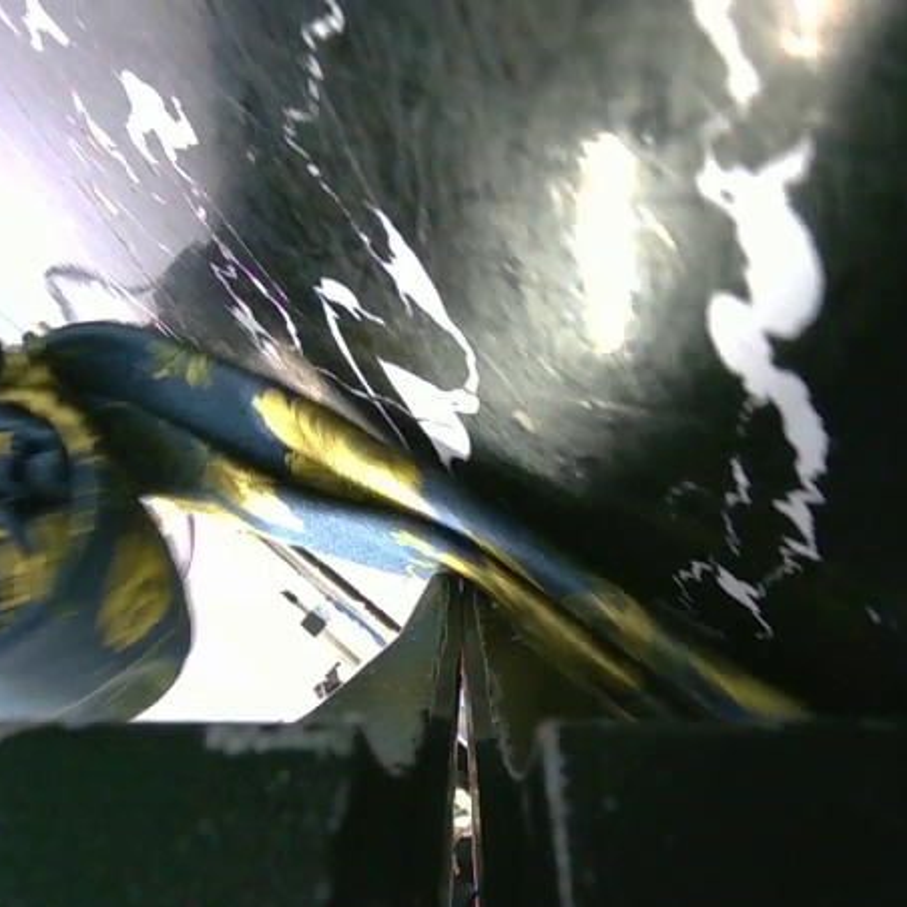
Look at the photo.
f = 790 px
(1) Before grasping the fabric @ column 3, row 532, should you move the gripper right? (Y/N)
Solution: N
